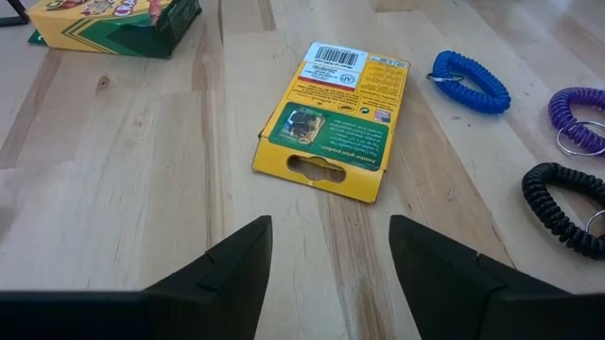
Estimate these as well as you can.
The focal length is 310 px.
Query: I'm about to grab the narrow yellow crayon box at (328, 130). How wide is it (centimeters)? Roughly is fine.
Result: Maybe 7 centimeters.
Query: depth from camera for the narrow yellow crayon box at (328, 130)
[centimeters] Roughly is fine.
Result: 17 centimeters.
